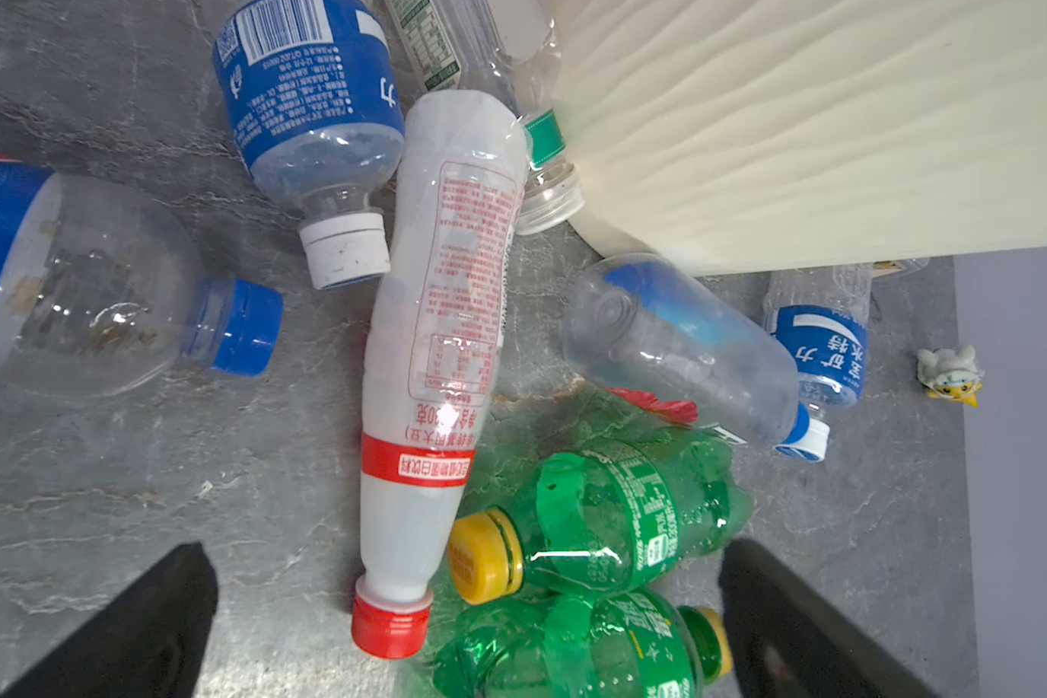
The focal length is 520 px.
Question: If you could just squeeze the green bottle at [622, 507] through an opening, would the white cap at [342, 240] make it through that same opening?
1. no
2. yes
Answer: 2

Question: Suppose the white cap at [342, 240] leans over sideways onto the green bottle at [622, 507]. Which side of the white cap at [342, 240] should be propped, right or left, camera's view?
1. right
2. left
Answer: 1

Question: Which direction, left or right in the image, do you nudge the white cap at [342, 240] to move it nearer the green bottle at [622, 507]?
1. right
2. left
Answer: 1

